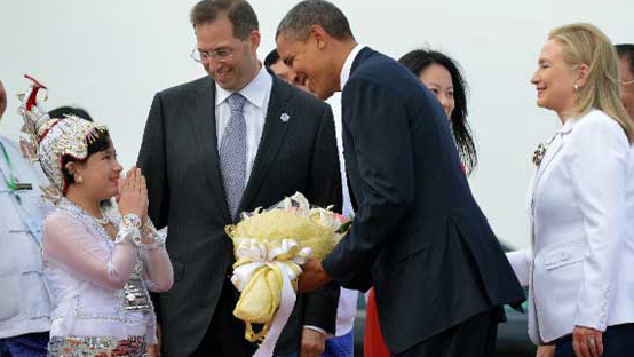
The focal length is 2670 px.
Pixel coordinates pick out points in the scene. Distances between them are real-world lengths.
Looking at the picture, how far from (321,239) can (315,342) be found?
4.17 feet

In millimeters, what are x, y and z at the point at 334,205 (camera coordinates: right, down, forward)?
(63, 95, 9461)

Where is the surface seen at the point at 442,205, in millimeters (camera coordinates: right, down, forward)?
(359, 77, 7659)

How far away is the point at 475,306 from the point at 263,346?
33.9 inches

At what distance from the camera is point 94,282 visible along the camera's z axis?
337 inches

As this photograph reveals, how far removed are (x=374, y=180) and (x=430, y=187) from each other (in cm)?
24

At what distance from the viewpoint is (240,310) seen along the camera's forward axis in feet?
25.6

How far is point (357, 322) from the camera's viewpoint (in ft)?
46.2

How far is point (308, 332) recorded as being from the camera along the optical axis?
937 cm

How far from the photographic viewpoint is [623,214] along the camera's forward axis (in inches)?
319

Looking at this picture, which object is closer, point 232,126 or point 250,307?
point 250,307

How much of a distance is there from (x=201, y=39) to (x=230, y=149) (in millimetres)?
396

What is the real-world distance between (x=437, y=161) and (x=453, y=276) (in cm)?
35

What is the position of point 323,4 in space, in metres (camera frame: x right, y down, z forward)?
(0.02, -0.54, 8.28)

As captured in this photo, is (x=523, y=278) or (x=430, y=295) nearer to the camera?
(x=430, y=295)

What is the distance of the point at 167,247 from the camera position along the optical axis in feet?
31.1

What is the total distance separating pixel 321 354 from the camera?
32.1 ft

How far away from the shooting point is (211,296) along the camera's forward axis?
30.1 feet

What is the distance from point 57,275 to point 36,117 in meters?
0.60

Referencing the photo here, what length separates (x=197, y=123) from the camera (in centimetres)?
938

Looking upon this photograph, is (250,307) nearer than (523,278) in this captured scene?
Yes
